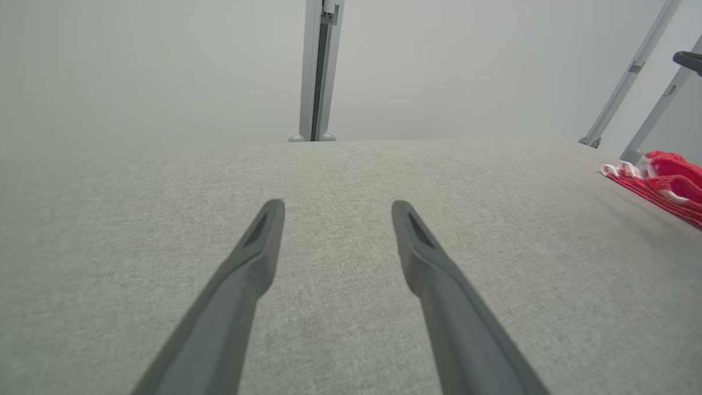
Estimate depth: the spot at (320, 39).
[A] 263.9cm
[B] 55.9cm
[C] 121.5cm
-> B
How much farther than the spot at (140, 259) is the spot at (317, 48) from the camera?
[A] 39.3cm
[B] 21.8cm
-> A
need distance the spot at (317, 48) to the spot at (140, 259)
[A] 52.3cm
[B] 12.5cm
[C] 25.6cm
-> A
